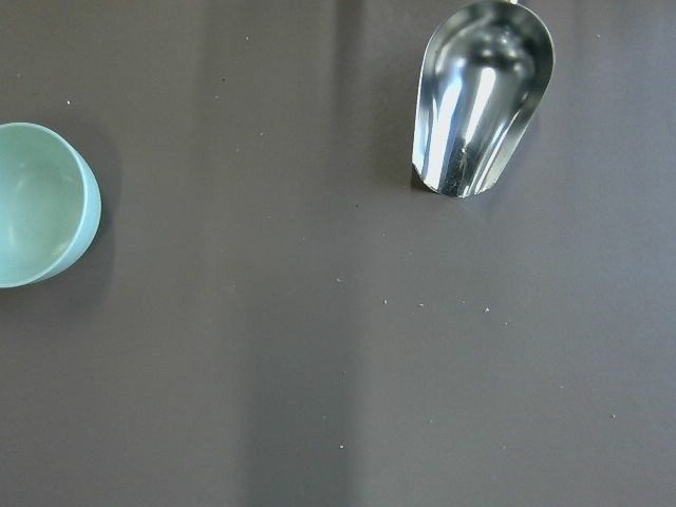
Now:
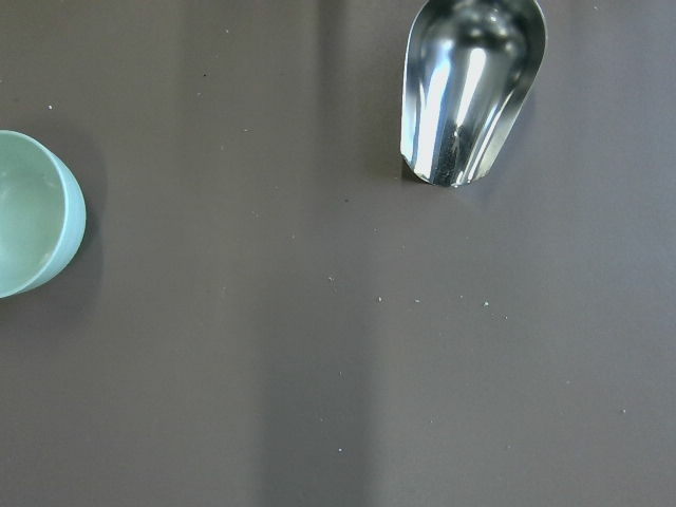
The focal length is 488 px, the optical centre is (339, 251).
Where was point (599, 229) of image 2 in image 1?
[595, 243]
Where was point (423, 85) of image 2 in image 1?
[435, 100]
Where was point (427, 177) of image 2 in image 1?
[435, 188]
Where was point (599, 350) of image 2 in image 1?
[592, 357]
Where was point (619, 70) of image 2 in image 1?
[619, 95]
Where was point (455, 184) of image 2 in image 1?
[462, 196]
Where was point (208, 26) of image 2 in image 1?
[229, 33]
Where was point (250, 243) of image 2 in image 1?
[262, 243]
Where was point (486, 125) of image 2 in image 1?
[493, 141]
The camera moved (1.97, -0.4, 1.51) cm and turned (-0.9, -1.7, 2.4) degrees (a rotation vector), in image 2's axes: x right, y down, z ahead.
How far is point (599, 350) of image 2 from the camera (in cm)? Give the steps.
In image 1: (592, 357)
Lens distortion: small
Corrected for the turn = (592, 357) rotated by (0.9, 1.7, -2.4) degrees = (614, 340)
Parallax in x = 614 - 599 = 15 px
Pixels from centre = 614 - 339 = 275 px
Depth = (focal length * move right - pixels from centre * move ahead) / parallax = (488 * 1.97 - 275 * 1.51) / 15 = (961.36 - 415.25) / 15 = 546.11 / 15 = 36.4 cm
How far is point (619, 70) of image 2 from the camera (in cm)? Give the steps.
In image 1: (619, 95)
Lens distortion: small
Corrected for the turn = (619, 95) rotated by (0.9, 1.7, -2.4) degrees = (633, 71)
Parallax in x = 633 - 619 = 14 px
Pixels from centre = 633 - 339 = 294 px
Depth = (focal length * move right - pixels from centre * move ahead) / parallax = (488 * 1.97 - 294 * 1.51) / 14 = (961.36 - 443.94) / 14 = 517.42 / 14 = 37.0 cm
